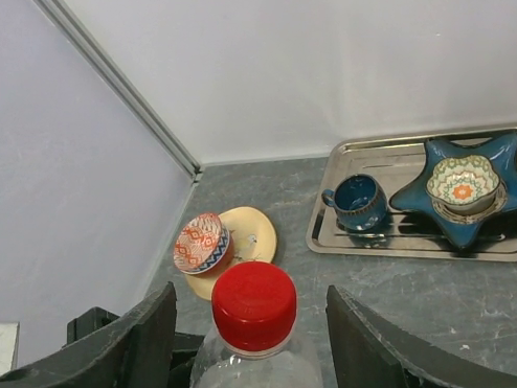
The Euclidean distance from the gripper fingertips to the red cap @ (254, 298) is 0.3 cm.
